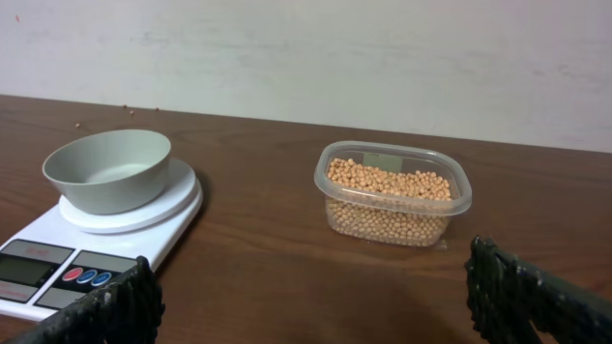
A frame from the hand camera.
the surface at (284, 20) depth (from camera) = 53.4 cm.
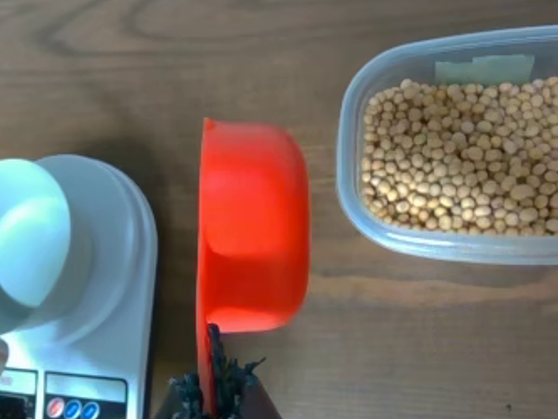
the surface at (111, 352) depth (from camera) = 35.2 cm.
